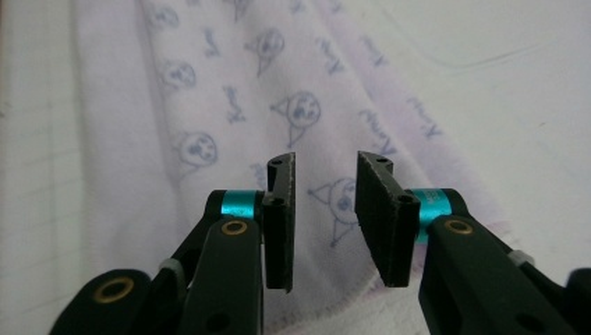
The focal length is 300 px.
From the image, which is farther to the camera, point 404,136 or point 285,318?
point 404,136

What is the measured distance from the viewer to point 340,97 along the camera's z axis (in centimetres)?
17.9

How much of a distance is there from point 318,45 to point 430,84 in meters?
0.08

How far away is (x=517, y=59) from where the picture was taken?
22.2cm

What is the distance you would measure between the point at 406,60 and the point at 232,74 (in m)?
0.12

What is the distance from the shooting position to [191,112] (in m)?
0.18

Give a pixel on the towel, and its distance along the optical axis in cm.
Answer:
(230,105), 18.1 cm

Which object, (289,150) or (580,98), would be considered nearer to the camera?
(289,150)

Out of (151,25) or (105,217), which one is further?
(151,25)

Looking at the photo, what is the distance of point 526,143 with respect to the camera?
186 mm

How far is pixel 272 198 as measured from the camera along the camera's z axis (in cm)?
7.9

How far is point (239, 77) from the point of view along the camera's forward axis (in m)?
0.19

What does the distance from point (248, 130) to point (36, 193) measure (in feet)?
0.37

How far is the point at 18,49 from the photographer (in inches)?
8.01

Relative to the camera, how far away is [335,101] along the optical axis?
0.583 ft

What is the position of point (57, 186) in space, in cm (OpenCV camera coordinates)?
(-12.4, 1.0, 15.7)

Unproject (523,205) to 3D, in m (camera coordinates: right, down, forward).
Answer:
(0.126, 0.021, 0.166)

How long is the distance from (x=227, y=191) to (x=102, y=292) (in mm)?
39
